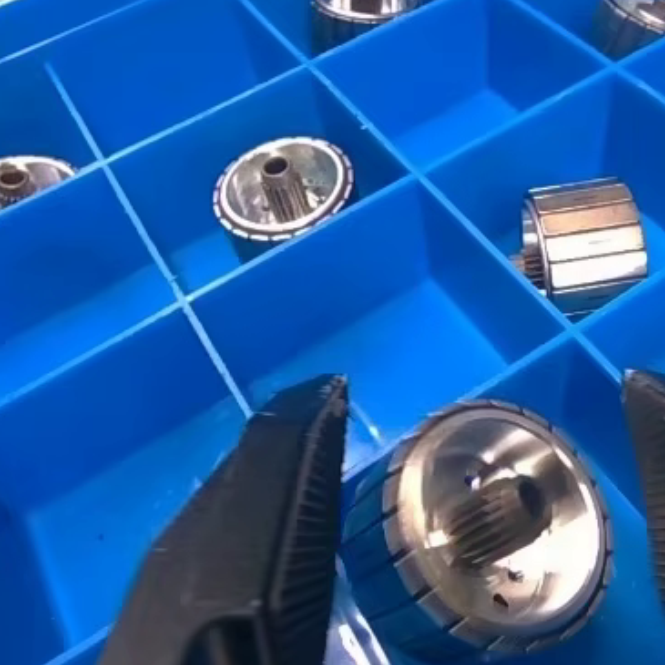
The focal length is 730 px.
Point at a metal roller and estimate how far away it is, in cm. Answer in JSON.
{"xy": [481, 532], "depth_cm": 11.2}
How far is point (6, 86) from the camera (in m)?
0.192
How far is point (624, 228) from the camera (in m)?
0.167
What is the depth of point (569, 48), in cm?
19.1
